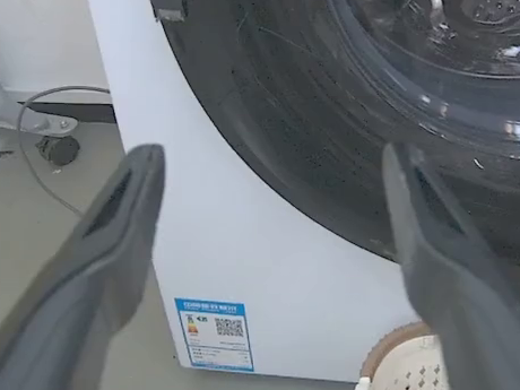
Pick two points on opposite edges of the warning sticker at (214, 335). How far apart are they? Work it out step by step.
Real span ≈ 6.9 cm
Edge pixels: (182, 335), (248, 335)
Span in the image = 248 - 182 = 66 px
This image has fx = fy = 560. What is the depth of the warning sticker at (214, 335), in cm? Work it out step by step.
Distance from the camera = focal length · real span / span in the image = 560 · 6.9 / 66 = 58.5 cm
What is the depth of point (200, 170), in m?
0.441
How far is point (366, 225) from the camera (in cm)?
39.9
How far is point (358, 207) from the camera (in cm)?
39.4
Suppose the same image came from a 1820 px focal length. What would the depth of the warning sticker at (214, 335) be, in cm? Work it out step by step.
Distance from the camera = focal length · real span / span in the image = 1820 · 6.9 / 66 = 190.3 cm
